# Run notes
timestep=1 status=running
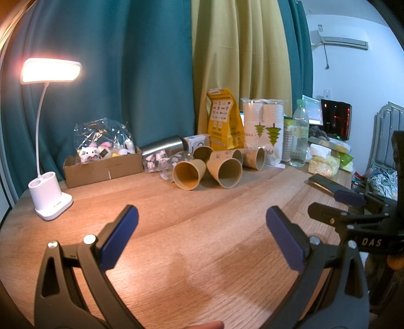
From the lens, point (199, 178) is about 351 mm away.
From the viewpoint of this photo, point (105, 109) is 423 mm away.
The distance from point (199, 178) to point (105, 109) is 388 mm.
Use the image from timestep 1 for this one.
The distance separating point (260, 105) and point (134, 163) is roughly 447 mm.
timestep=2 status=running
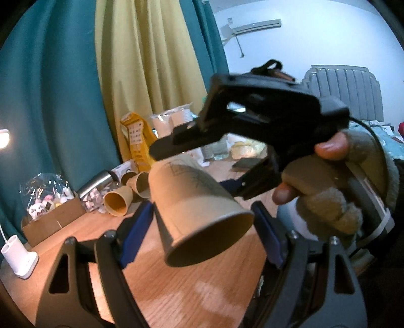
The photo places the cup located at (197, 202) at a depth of 92 mm.
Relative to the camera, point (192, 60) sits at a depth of 909 mm.
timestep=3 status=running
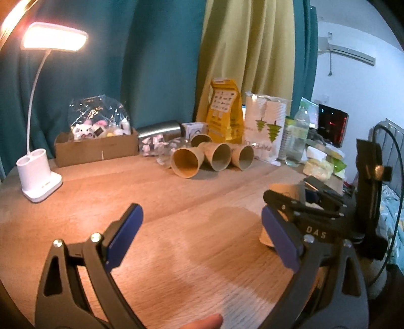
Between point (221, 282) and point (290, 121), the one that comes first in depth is point (221, 282).
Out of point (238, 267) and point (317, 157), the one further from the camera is point (317, 157).
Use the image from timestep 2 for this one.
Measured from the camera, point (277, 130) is 101 mm away.
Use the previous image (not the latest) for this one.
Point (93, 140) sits 484 mm from the camera.
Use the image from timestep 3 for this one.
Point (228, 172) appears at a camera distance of 410 mm.
